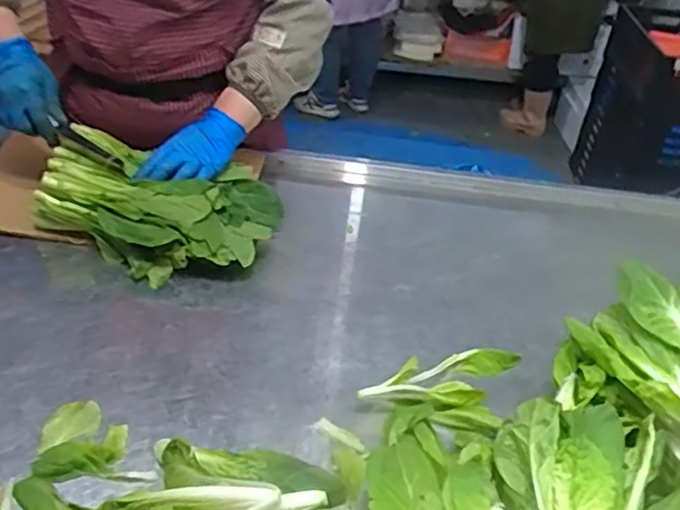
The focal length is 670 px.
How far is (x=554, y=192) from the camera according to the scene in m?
1.125

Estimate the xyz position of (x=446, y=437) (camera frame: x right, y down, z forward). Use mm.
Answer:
(117, 200, 729)

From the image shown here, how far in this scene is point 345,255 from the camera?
960 mm

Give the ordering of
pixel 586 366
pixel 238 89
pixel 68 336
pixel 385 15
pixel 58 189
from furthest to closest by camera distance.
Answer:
pixel 385 15, pixel 238 89, pixel 58 189, pixel 68 336, pixel 586 366

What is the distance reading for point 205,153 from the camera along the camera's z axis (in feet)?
3.054

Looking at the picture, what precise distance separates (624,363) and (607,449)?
108 mm

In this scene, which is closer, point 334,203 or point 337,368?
point 337,368

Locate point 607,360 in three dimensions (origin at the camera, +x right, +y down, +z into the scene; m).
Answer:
(0.272, 0.108, 0.672)

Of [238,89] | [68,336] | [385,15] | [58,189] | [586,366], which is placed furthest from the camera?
[385,15]

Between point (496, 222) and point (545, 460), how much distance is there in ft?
1.716

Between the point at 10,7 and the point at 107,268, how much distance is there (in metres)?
0.375

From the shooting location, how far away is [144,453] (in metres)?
0.660

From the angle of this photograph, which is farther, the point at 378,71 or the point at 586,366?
the point at 378,71

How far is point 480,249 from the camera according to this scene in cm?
99.1

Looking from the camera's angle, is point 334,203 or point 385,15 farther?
point 385,15

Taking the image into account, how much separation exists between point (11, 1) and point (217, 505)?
2.404 feet

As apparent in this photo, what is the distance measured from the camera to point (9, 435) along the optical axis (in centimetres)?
65.8

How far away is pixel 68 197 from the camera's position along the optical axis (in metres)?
0.862

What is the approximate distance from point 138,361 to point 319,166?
1.678ft

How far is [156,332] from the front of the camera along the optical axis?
2.579 feet

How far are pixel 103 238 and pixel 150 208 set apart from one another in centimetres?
7.2

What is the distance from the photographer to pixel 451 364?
788mm

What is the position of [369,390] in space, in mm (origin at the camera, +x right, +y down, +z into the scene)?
(32, 148, 728)
